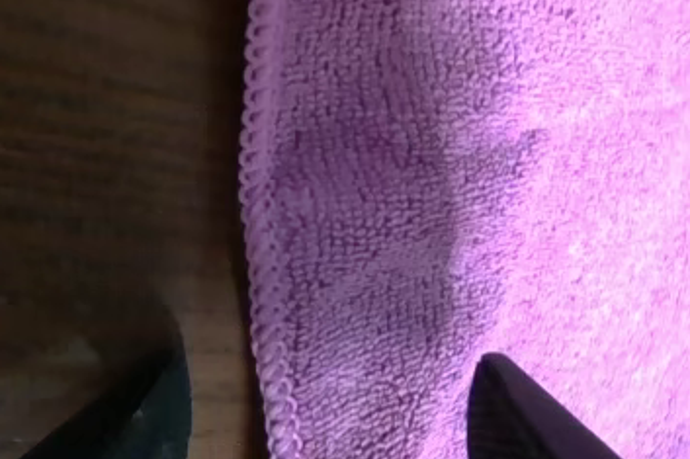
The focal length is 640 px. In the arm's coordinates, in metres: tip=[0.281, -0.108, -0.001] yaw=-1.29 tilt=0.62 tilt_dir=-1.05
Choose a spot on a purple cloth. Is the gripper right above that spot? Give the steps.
Purple cloth: pixel (577, 155)
Going straight down, the gripper lands at: (283, 347)
Gap right in the picture ≈ 0.071 m
Gap up in the picture ≈ 0.020 m
Picture right, in the arm's axes = (cos(yaw), sin(yaw)) = (cos(-1.29), sin(-1.29)) = (0.277, -0.961)
Picture up, in the arm's axes = (-sin(yaw), cos(yaw)) = (0.961, 0.277)
Move = gap right × picture right + gap up × picture up = 0.071 × (0.277, -0.961) + 0.020 × (0.961, 0.277) = (0.039, -0.063) m
Goal = tip + move = (0.281, -0.108) + (0.039, -0.063) = (0.320, -0.171) m
Distance to move = √(0.039² + (-0.063)²) = 0.074 m
Lined up (within 0.02 m)? 0.074 ≥ 0.02, so no
